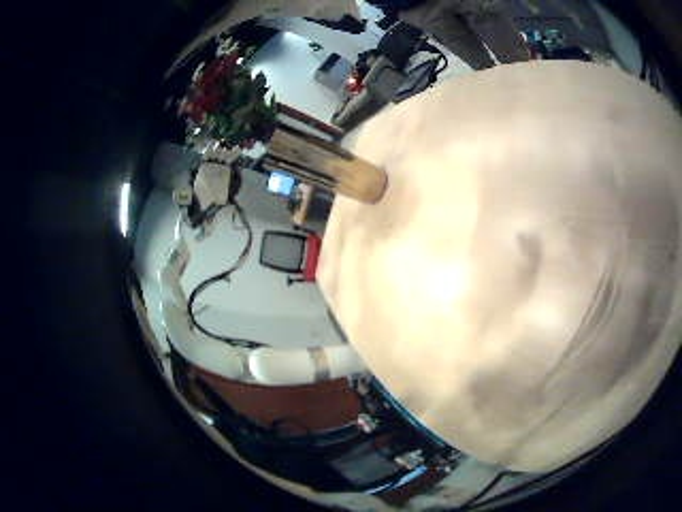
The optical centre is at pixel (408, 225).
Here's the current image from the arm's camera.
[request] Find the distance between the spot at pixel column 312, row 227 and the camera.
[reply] Estimated at 2.41 meters.
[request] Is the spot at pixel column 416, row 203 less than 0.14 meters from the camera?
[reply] no
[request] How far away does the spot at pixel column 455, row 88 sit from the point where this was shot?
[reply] Approximately 0.26 meters.
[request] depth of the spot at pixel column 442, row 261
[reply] Roughly 0.20 meters from the viewpoint.
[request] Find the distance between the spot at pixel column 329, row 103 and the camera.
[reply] Approximately 2.87 meters.
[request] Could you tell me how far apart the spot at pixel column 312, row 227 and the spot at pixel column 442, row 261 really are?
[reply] I'd say 2.77 meters.
